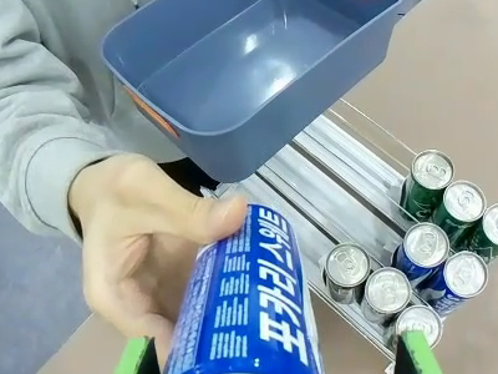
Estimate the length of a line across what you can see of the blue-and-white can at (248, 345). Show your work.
Real size ≈ 4.4 cm
Opposite edges: (172, 345), (318, 345)
Size in pixels = 318 − 172 = 146 px
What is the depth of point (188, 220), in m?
0.202
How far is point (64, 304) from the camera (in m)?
1.569
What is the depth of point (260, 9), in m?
0.539
